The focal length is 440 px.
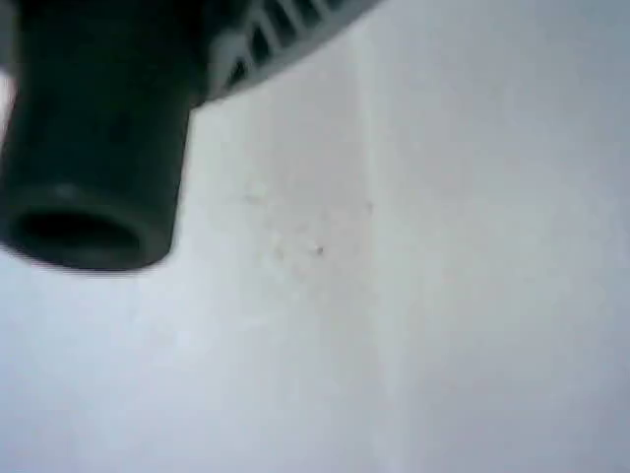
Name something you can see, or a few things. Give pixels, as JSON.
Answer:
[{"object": "black sleeve", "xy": [94, 148]}]

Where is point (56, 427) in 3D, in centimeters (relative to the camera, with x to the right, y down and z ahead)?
(-13.5, 9.5, 22.2)

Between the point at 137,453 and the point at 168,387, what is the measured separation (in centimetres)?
3.3

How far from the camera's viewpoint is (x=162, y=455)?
0.712 ft

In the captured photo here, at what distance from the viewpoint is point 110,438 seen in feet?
0.721

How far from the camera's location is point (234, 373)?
8.86 inches

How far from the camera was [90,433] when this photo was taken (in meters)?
0.221

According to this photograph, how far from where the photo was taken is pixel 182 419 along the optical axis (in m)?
0.221

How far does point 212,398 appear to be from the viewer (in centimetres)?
22.3

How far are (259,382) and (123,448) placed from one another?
0.239ft

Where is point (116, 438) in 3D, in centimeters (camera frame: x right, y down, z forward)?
(-10.3, 9.9, 22.0)

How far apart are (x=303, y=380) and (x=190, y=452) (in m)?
0.064

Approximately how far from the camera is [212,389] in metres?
0.224

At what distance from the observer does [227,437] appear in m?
0.218
